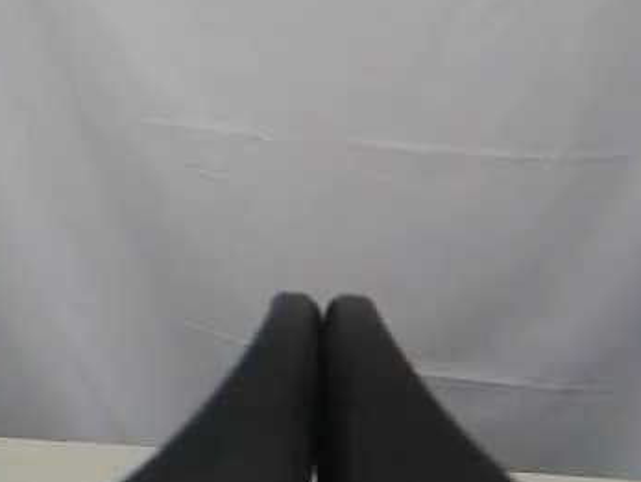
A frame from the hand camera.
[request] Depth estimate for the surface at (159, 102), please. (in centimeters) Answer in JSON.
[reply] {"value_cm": 112.5}
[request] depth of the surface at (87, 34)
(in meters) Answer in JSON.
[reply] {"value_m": 1.110}
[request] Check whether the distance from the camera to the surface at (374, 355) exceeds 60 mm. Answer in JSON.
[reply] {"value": true}
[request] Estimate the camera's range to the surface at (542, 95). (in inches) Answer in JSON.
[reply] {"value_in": 40.5}
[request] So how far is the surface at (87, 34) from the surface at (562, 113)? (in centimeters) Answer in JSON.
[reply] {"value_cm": 58.1}
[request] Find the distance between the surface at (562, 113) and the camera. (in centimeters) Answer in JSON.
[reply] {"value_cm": 103.2}
